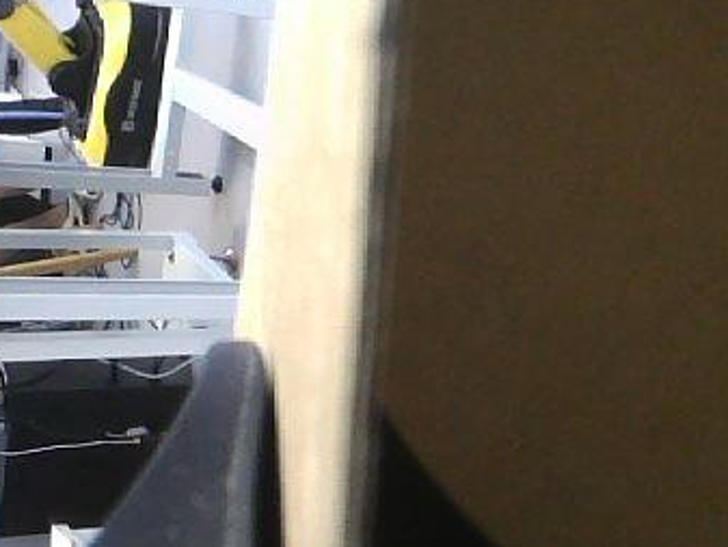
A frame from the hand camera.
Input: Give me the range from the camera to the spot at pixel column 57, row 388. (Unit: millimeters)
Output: Approximately 2521 mm.
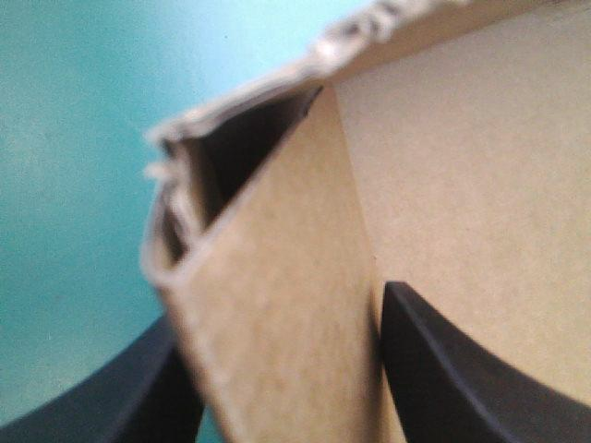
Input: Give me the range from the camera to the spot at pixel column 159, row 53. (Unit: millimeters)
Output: Approximately 389 mm.
